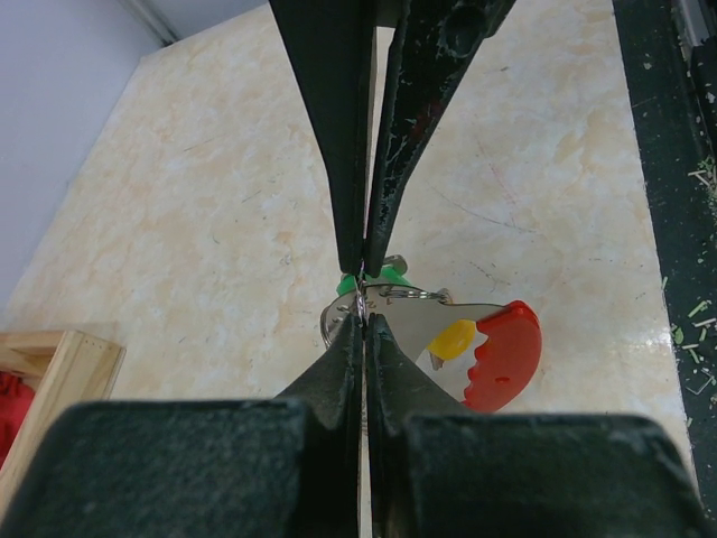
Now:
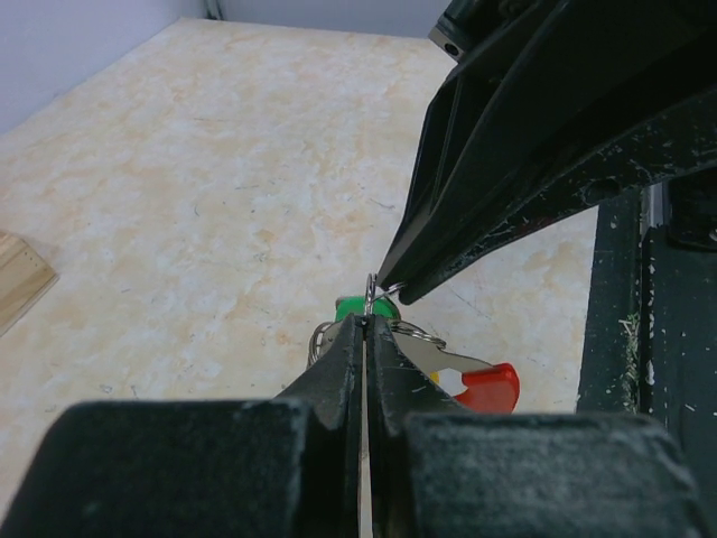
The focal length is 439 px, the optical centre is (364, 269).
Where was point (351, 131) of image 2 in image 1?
hidden
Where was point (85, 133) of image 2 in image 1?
[102, 208]
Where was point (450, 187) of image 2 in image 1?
moved
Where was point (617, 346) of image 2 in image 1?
[696, 204]
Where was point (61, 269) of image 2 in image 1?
[124, 341]
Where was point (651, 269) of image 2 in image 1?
[710, 98]
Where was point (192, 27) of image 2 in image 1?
[153, 62]
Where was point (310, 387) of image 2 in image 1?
on the gripper
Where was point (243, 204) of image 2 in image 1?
[254, 214]
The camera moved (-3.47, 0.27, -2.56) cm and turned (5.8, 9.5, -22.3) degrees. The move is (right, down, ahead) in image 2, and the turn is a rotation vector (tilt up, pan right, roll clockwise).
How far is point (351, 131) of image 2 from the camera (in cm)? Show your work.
Same point in image 1: hidden, so can't triangulate
Depth by eye ~ 49.6 cm
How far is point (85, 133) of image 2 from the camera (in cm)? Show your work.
Same point in image 1: (102, 208)
Lens distortion: small
Corrected for the turn = (102, 208) rotated by (-5.8, -9.5, 22.3) degrees = (41, 129)
Disparity in x = 41 - 85 = -44 px
Pixels from centre = 41 - 364 = -323 px
Depth = (focal length * move right - pixels from centre * move ahead) / disparity = (439 * (-3.47) - (-323) * (-2.56)) / (-44) = (-1523.33 - 826.88) / (-44) = -2350.21 / (-44) = 53.4 cm
